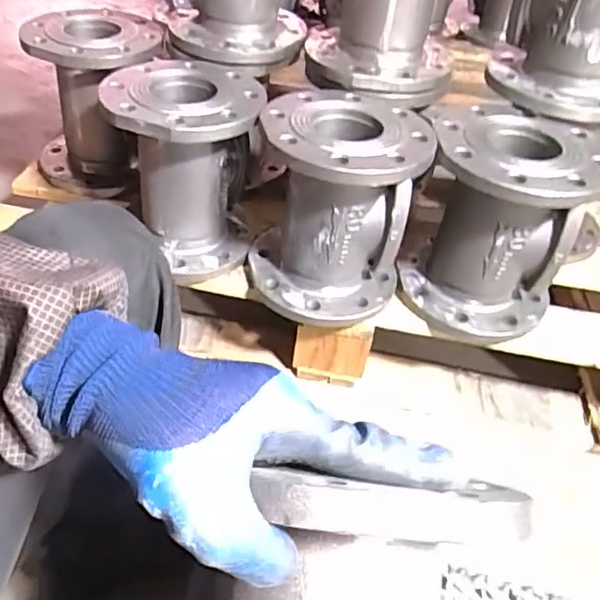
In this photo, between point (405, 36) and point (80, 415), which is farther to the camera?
point (405, 36)

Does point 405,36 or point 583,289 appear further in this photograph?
point 583,289

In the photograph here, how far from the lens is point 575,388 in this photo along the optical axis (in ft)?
2.950

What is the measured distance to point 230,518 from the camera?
0.230 m

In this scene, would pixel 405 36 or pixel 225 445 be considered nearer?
pixel 225 445

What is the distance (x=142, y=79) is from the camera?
2.288ft

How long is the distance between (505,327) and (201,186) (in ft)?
1.342

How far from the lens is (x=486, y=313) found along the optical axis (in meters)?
0.762

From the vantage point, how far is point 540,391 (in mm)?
887

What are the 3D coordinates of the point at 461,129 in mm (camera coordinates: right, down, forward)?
(183, -195, 673)

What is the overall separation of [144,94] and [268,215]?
0.998ft

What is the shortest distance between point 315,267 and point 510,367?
1.198 ft

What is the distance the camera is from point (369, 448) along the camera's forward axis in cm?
26.1

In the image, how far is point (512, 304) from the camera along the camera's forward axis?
30.32 inches

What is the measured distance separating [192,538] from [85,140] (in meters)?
0.780

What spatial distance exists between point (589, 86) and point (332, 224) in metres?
0.346

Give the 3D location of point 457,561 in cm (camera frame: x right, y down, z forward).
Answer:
(13.3, 22.2, 53.2)

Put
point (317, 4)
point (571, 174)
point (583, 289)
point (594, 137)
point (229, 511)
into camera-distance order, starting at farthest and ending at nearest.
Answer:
point (317, 4) → point (583, 289) → point (594, 137) → point (571, 174) → point (229, 511)

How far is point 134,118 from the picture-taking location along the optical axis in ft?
2.020

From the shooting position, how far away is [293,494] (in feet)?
0.778

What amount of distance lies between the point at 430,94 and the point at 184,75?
0.312m

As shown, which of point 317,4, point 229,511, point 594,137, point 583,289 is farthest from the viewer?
point 317,4

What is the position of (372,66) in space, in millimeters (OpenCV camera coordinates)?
(90, -291, 719)
